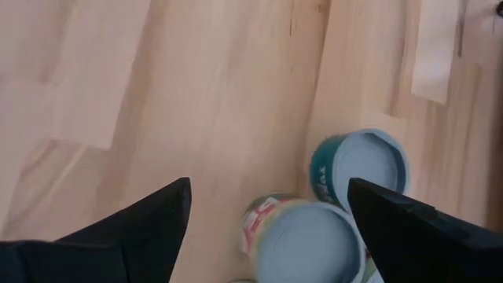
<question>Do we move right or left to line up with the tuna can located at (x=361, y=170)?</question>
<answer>right</answer>
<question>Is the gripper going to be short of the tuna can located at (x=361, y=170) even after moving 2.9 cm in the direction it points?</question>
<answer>yes</answer>
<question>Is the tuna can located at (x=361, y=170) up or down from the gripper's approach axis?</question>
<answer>down</answer>
